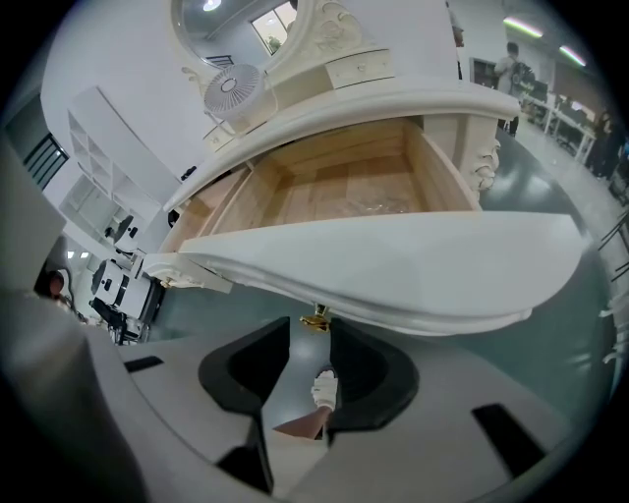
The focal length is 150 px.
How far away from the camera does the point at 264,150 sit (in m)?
0.23

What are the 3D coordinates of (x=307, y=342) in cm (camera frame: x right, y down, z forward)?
(-3.1, 51.2, 74.5)

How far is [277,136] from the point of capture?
191mm

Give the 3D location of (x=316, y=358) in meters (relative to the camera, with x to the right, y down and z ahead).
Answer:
(0.022, 0.573, 0.686)

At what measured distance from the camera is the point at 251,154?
232 millimetres

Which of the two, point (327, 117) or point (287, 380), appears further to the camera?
point (287, 380)

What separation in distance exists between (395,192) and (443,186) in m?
0.10

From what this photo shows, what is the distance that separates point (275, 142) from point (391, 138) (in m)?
0.21

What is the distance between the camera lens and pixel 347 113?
140mm

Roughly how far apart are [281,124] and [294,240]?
203 millimetres

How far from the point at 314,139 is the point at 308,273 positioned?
0.956 ft

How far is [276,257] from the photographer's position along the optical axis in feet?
0.31

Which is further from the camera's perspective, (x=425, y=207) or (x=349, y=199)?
(x=349, y=199)

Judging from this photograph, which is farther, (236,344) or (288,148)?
(288,148)

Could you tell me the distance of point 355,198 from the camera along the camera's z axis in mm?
234

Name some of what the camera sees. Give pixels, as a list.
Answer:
- little brass knob [315, 317]

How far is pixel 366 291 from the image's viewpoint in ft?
0.21

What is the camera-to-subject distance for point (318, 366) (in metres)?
0.66
